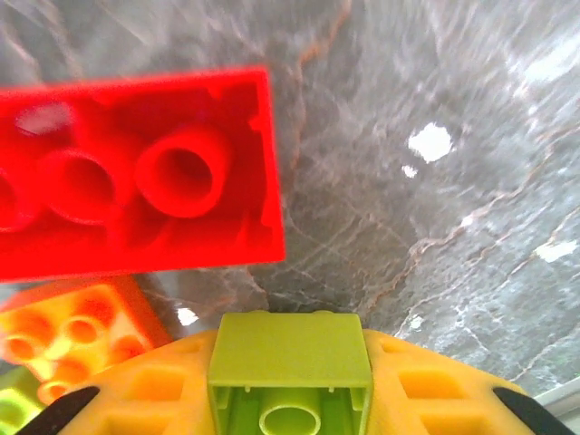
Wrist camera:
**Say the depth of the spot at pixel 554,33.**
2.7 inches

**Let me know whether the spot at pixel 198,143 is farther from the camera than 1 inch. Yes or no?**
yes

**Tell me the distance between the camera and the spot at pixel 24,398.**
3.8 inches

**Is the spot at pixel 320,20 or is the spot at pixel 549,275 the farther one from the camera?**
the spot at pixel 549,275

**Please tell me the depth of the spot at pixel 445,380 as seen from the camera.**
2.7 inches

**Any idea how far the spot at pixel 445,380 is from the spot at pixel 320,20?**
2.9 inches

